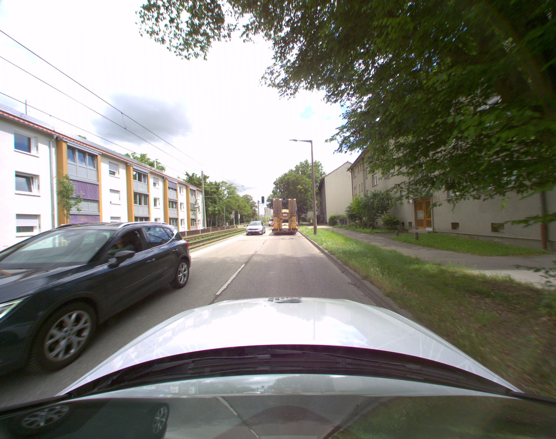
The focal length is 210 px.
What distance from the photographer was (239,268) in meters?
6.61

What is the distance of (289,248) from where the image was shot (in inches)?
433

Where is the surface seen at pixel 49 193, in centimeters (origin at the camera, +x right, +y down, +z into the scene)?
(-1661, -177, 1485)

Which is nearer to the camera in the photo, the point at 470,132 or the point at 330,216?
the point at 470,132

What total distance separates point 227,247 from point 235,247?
47cm

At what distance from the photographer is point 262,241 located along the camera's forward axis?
1434 centimetres

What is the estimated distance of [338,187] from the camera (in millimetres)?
41683

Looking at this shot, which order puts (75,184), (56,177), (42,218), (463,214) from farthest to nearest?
1. (75,184)
2. (42,218)
3. (56,177)
4. (463,214)

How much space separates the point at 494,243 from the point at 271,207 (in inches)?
1735

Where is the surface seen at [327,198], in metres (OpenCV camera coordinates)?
(9.16, -3.91, 41.94)

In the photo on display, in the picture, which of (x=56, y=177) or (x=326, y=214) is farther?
(x=326, y=214)

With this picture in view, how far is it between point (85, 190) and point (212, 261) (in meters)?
18.5

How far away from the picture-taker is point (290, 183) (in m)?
40.5

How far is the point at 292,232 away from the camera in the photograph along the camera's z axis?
21393 millimetres

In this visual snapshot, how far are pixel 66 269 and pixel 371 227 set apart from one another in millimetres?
20774

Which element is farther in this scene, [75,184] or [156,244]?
[75,184]

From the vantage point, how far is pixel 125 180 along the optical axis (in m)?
22.0

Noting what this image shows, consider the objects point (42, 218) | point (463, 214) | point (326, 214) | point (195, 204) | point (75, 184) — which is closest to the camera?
point (463, 214)

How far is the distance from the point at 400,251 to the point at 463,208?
5.33 metres

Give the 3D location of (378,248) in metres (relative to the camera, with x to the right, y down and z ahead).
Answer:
(3.70, 1.15, 8.02)

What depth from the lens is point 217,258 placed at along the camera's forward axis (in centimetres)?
839

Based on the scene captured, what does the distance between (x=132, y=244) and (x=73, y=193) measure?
14.7 meters

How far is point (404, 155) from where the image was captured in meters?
3.77
